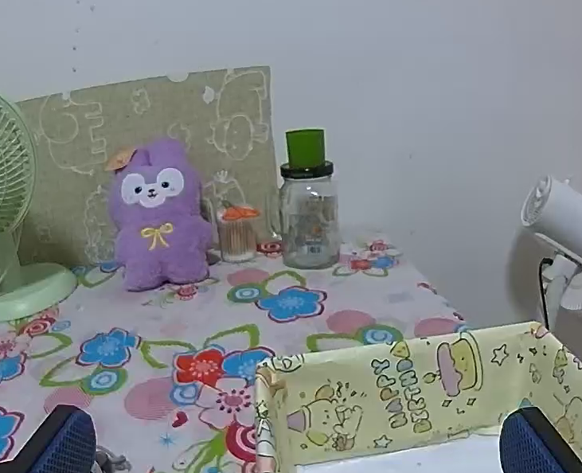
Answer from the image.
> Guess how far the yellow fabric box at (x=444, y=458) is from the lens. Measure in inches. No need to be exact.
12 in
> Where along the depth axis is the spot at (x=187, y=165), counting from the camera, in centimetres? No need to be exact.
71 cm
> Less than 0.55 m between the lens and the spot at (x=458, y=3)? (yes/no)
no
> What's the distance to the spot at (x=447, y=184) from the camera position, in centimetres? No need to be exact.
83 cm
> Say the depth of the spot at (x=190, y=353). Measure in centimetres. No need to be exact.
49 cm
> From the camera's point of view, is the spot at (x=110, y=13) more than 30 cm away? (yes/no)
yes
